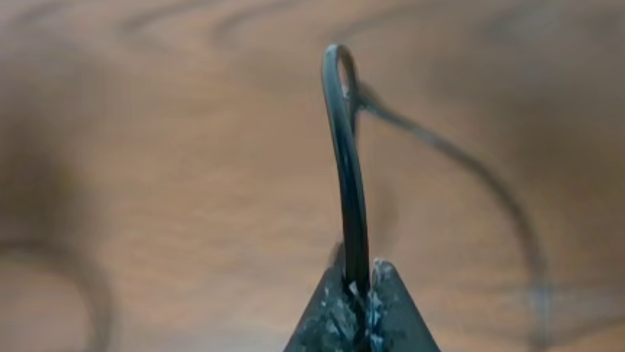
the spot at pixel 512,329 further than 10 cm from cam Yes
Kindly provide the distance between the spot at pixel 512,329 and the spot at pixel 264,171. 21.7 cm
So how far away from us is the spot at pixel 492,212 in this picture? 34.4 cm
